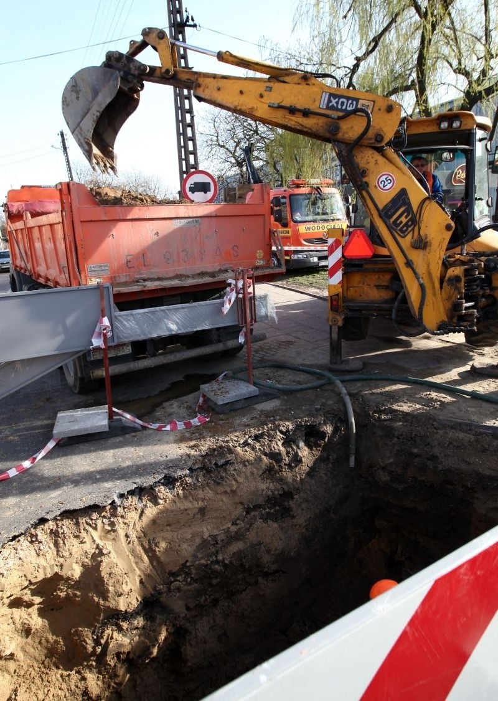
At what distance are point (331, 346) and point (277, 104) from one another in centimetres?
287

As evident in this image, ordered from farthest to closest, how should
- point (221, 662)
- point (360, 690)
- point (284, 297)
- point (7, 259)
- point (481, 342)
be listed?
1. point (7, 259)
2. point (284, 297)
3. point (481, 342)
4. point (221, 662)
5. point (360, 690)

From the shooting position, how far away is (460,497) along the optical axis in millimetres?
4113

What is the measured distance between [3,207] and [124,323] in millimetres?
6673

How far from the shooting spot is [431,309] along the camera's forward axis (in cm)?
506

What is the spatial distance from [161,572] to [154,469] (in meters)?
0.77

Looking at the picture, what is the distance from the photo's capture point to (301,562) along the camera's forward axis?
4.20m

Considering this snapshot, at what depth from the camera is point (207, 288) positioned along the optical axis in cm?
567

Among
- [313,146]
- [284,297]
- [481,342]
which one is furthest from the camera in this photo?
[313,146]

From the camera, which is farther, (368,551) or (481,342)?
(481,342)

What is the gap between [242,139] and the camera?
2633 centimetres

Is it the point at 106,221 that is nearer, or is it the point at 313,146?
the point at 106,221

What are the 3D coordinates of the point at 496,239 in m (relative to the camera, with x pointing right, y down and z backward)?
(3.17, -1.43, -5.75)

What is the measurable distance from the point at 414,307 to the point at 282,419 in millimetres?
1993

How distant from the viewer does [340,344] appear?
5.70 metres

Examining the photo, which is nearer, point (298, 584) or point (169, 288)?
point (298, 584)

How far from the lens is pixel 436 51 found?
1048 centimetres

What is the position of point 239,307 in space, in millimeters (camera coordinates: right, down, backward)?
(-106, -506, -5238)

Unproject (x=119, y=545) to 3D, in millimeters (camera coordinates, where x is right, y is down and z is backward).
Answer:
(-933, 1410, -3238)

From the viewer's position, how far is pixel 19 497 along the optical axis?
343 cm

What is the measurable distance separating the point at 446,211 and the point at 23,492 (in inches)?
197

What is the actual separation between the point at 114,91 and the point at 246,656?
5.64 m

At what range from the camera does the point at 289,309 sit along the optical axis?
9430 mm
